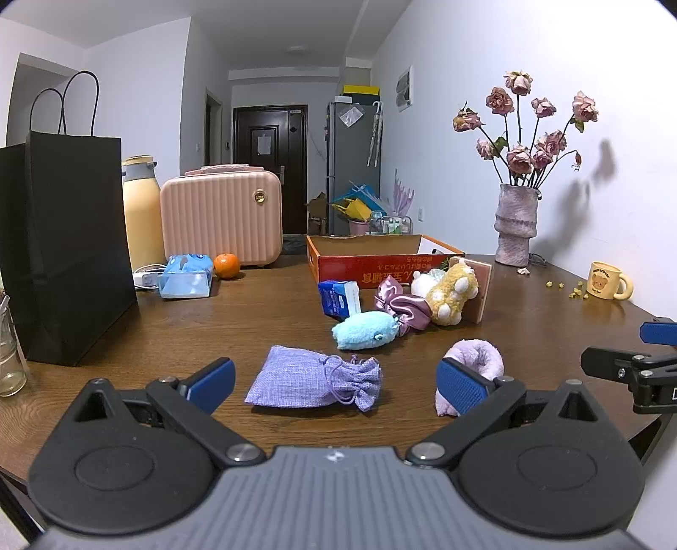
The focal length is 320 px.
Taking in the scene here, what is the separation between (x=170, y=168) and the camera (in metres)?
2.531

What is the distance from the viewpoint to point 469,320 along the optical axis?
0.505 m

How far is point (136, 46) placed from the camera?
6.619ft

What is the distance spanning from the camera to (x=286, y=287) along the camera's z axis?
2.135 ft

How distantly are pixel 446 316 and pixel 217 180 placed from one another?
1.904 ft

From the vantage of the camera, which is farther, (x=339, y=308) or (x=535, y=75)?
(x=535, y=75)

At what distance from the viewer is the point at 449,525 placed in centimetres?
3.8

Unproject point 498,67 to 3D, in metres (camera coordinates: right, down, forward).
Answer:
(0.719, -0.955, 1.030)

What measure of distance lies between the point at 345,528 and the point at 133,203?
85.6 cm

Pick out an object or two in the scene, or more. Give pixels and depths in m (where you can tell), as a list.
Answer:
- brown wooden desk [254,313]: 0.527 m
- lilac drawstring pouch [315,383]: 0.296 m
- small blue carton [339,298]: 0.480 m
- black paper bag [64,250]

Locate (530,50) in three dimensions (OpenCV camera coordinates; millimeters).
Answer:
(739, -885, 787)

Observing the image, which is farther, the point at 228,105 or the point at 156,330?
the point at 228,105

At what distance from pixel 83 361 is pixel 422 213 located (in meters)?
2.153

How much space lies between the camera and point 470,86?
4.278ft

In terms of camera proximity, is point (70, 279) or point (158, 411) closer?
point (158, 411)

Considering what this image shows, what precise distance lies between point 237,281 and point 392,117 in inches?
105.51

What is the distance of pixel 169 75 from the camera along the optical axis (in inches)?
87.31

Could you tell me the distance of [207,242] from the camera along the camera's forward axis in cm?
72.9
